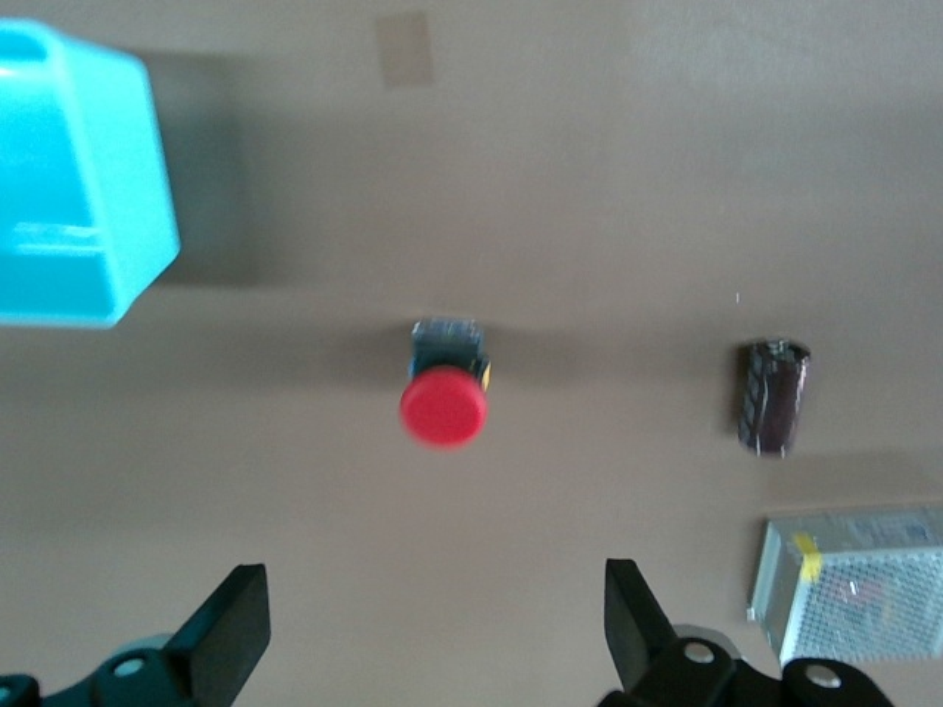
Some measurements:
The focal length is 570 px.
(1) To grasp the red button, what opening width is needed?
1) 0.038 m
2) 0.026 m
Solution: 1) 0.038 m
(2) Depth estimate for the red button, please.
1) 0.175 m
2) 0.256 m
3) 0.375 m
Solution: 2) 0.256 m
